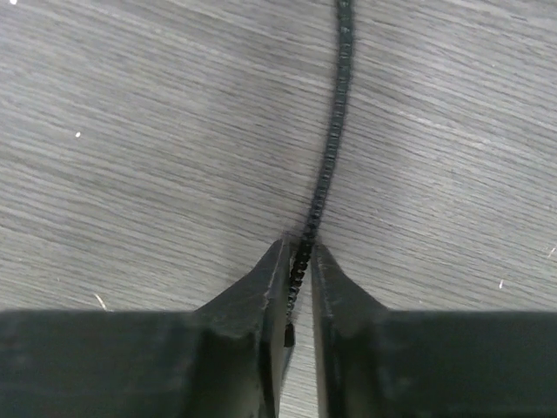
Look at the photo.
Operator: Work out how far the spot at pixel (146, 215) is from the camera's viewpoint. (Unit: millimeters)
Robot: 153mm.
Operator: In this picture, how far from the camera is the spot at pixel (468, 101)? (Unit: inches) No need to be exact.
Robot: 5in.
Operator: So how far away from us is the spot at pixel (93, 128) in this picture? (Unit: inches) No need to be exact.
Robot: 6in.
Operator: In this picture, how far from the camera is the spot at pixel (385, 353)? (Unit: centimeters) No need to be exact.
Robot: 3cm.
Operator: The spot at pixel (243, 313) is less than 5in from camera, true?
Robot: Yes.
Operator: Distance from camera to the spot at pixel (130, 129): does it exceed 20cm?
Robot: No.
